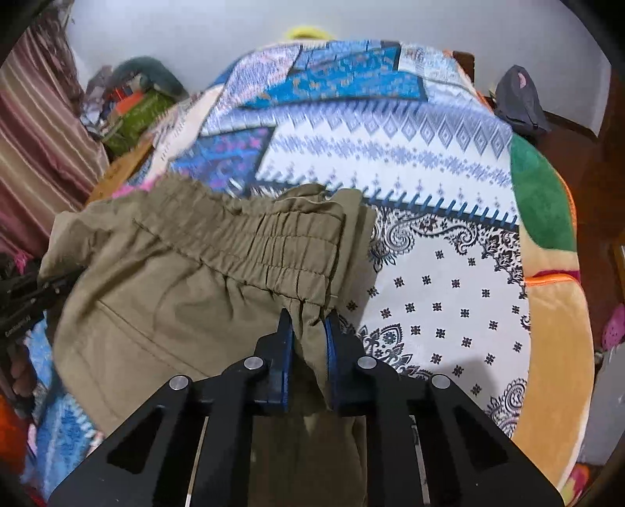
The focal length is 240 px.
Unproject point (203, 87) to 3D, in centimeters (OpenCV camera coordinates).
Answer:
(-68.4, -115.0, 121.1)

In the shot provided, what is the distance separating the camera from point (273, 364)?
0.07m

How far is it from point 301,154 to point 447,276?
0.15 metres

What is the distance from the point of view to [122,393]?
3.81 inches

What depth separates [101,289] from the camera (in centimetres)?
13.4

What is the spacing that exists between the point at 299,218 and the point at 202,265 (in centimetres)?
6.6

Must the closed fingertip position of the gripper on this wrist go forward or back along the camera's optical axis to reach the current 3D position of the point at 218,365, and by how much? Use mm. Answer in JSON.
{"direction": "back", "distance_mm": 19}

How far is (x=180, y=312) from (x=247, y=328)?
1.65 inches

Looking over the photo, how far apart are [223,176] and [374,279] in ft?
0.53

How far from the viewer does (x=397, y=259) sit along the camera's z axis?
16.0 cm

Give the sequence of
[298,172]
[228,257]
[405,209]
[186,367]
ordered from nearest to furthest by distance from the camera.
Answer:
[186,367], [228,257], [405,209], [298,172]

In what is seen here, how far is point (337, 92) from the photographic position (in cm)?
22.0

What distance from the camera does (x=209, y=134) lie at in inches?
9.45

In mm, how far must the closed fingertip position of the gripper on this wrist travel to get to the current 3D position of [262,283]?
34

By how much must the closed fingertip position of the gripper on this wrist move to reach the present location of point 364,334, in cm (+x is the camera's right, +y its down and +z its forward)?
(3.6, 1.1, 1.5)

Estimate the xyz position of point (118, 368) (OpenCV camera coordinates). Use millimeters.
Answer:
(-116, 68, 105)

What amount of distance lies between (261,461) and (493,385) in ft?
0.46

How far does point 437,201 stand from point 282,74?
426mm

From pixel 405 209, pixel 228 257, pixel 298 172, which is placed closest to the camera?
pixel 228 257

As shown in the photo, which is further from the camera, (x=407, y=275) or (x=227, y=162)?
(x=227, y=162)

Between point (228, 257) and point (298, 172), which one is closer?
point (228, 257)

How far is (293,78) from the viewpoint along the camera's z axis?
24.7 centimetres

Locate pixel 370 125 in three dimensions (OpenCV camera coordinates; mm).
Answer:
(60, -122, 192)

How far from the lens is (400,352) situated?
133 mm

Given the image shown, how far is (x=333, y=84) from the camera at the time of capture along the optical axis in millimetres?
236

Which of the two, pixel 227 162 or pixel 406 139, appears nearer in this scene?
pixel 406 139

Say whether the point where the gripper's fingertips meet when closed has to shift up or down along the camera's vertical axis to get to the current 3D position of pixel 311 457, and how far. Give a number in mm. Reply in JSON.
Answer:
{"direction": "down", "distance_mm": 57}
